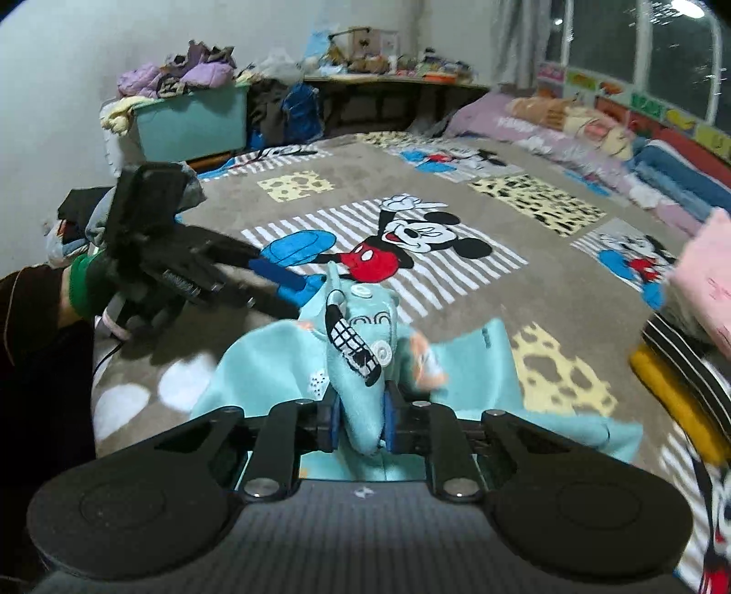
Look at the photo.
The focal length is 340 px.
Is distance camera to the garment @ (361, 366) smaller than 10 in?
yep
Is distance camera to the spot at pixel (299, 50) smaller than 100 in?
yep
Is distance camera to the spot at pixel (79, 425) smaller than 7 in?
nope
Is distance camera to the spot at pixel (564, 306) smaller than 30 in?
yep
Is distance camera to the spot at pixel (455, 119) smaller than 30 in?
nope
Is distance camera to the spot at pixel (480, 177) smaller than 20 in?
nope
